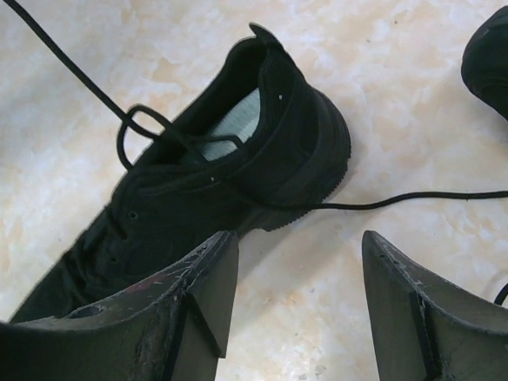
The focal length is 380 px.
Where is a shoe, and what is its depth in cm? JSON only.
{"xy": [249, 155], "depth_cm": 21.3}
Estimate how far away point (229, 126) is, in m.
0.24
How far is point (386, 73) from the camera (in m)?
0.32
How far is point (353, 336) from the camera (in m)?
0.24
